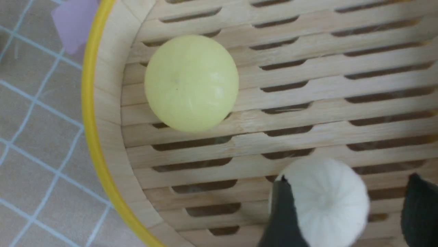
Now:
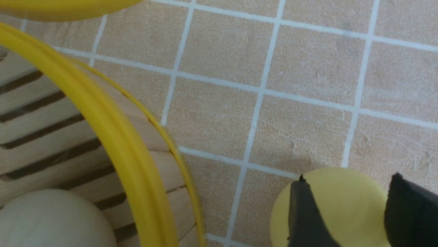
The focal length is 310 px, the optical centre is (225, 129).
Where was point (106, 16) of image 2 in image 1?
out of view
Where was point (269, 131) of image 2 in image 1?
out of view
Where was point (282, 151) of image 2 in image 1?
out of view
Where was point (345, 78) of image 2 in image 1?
out of view
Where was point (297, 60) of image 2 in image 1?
out of view
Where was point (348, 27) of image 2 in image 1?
out of view
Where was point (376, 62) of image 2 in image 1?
out of view
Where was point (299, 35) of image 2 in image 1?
out of view
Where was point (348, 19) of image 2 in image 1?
out of view
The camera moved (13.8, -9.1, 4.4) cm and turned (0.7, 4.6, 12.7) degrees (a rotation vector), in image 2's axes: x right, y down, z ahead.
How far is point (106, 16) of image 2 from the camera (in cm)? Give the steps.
In image 1: out of view, so can't triangulate
Estimated depth ≈ 18.3 cm
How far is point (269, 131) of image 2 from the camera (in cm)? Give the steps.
In image 1: out of view, so can't triangulate
Estimated depth ≈ 16.5 cm
